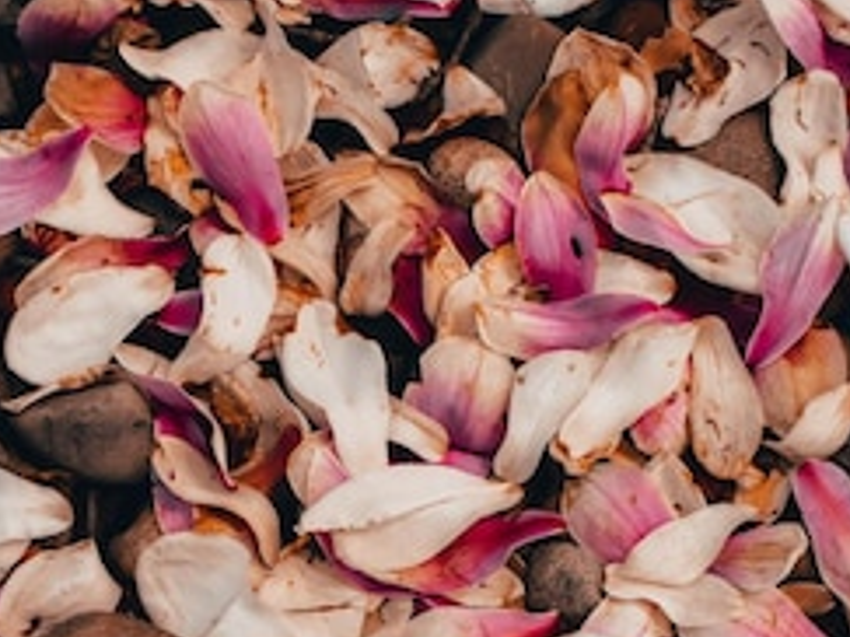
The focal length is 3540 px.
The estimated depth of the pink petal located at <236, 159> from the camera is 109cm.
